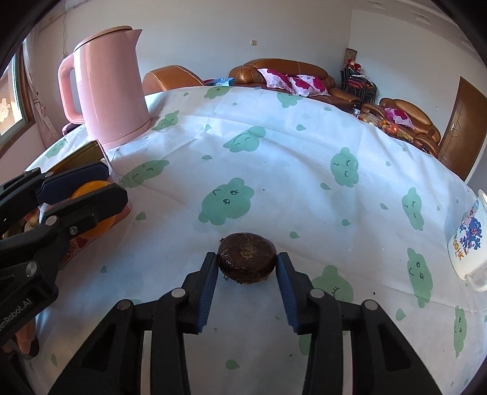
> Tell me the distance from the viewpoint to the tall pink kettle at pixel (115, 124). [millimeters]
Approximately 243 mm.
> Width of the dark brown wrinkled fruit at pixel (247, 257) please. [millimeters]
Approximately 36 mm.
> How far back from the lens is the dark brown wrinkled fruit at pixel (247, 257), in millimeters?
Approximately 111 mm.
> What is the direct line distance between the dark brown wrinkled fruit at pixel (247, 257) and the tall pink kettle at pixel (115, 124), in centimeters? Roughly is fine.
Approximately 32 cm.
